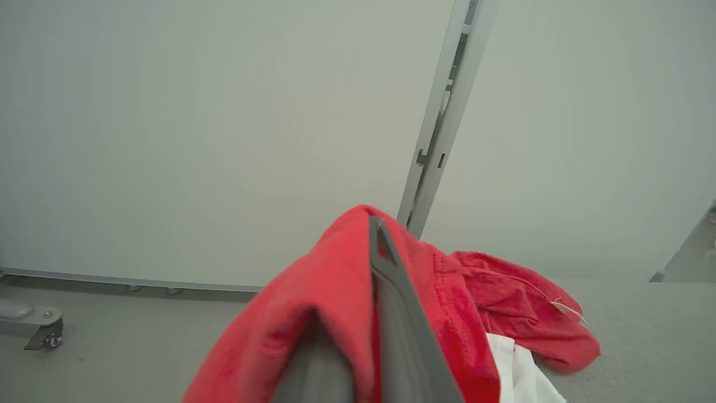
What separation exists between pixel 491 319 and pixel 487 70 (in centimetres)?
49.4

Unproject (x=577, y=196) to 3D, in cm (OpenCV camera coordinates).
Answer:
(60.5, -1.4, 73.7)

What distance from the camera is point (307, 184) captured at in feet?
2.052

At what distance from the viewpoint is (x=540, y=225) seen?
764 millimetres

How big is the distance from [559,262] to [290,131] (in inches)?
34.64

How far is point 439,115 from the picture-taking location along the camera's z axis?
617mm

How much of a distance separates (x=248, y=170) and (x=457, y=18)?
1.702 ft

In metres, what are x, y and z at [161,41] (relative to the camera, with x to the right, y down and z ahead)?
(-0.342, -0.280, 0.463)

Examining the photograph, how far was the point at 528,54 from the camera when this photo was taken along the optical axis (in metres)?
0.552

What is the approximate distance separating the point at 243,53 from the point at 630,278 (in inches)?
53.02

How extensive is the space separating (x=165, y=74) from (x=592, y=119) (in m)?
0.935

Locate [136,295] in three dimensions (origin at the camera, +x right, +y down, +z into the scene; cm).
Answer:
(-59.7, 25.3, 72.5)

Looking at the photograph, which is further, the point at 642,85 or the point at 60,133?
the point at 642,85

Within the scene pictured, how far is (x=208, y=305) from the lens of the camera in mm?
743

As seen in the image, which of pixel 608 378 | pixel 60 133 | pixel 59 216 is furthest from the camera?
pixel 59 216

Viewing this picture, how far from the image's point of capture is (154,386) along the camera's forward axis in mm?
539

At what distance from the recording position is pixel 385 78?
1.799ft

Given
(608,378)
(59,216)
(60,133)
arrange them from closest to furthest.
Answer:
(608,378)
(60,133)
(59,216)

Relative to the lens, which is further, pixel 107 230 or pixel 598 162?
pixel 598 162

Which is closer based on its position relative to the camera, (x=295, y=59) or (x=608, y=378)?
(x=608, y=378)

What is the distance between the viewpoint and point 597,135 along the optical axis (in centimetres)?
66.2

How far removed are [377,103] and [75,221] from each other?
2.365 ft

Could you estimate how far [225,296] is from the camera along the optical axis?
0.785m
